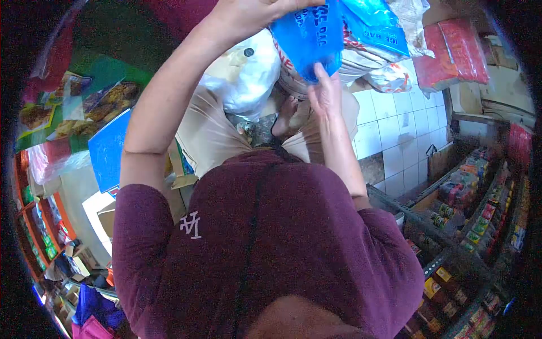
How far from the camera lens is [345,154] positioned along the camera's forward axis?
0.333m

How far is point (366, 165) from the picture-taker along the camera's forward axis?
3.231 feet

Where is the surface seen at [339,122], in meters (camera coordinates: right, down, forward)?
(0.124, -0.105, 0.324)

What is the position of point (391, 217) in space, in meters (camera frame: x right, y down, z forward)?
(0.206, 0.078, 0.260)

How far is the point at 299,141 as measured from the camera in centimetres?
48.5

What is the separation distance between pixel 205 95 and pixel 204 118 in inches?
2.45

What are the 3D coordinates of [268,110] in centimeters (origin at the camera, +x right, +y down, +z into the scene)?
(-4.5, -31.5, 81.2)

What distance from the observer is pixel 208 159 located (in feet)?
1.422

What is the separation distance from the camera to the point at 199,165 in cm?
42.9

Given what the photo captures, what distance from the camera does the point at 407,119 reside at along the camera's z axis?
92.8 centimetres

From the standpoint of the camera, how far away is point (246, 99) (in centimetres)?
50.0

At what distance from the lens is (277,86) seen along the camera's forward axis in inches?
28.24

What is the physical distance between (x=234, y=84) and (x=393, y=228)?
553 millimetres

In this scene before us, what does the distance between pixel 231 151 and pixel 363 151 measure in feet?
2.653

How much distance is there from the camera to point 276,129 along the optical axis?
0.767m
